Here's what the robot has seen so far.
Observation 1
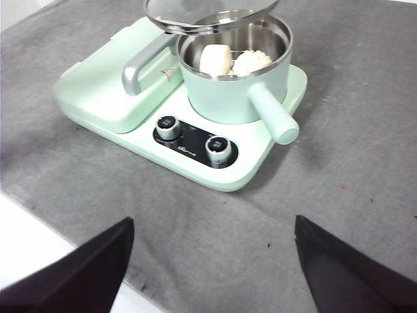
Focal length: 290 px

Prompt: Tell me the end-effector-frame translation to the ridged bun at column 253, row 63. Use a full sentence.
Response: To land the fingertips on the ridged bun at column 253, row 63, translate the gripper 5.4 centimetres right, 4.4 centimetres up and 32.2 centimetres forward.

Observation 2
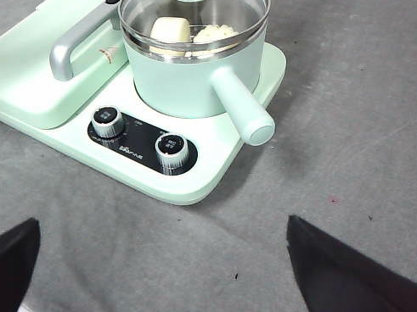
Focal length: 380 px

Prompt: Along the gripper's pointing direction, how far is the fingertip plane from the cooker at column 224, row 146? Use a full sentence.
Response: Measured along the approach axis, the fingertips are short of the cooker at column 224, row 146 by 26.2 centimetres.

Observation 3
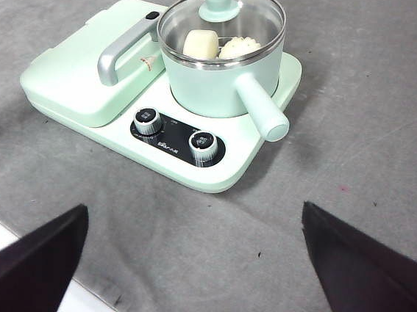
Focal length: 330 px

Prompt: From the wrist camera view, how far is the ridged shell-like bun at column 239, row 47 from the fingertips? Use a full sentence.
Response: Measured from the fingertips, the ridged shell-like bun at column 239, row 47 is 32.9 centimetres away.

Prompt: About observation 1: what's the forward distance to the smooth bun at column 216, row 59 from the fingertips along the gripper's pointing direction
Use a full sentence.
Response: The fingertips would draw level with the smooth bun at column 216, row 59 after a forward move of 33.0 centimetres.

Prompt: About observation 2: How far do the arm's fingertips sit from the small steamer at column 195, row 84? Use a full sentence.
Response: The small steamer at column 195, row 84 sits 27.5 centimetres from the gripper's fingertips.

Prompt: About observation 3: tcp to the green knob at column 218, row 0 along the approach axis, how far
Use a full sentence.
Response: Only counting the approach direction, the green knob at column 218, row 0 is forward of the fingertip plane by 29.7 centimetres.

